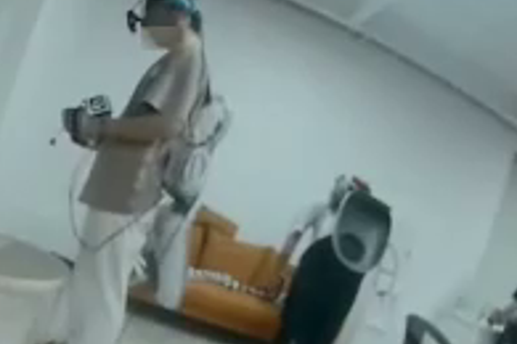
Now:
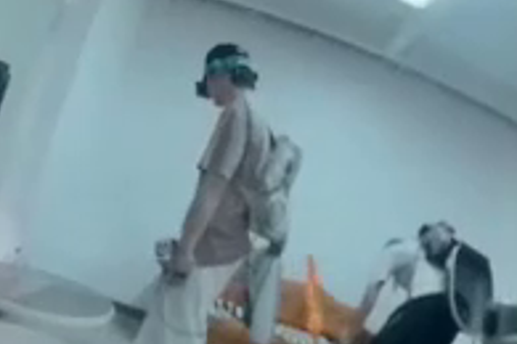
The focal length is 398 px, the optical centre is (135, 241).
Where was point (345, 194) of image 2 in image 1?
[301, 160]
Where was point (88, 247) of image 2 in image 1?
[45, 207]
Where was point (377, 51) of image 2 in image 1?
[341, 20]
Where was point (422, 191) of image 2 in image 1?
[374, 157]
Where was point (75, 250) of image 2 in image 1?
[32, 210]
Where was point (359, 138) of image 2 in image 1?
[317, 106]
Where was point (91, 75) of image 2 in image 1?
[50, 33]
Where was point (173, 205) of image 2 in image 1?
hidden
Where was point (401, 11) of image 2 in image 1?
out of view
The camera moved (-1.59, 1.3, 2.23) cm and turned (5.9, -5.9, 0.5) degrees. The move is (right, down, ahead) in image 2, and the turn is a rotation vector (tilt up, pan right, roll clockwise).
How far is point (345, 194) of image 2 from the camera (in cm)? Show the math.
In image 1: (301, 160)
Lens distortion: too large to triangulate
Depth: about 279.8 cm
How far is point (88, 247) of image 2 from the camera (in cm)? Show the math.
In image 1: (45, 207)
Lens distortion: small
Corrected for the turn = (45, 207) rotated by (-5.9, 5.9, -0.5) degrees = (87, 249)
Disparity in y = 249 - 247 = 2 px, too small to triangulate
Depth: about 303.3 cm
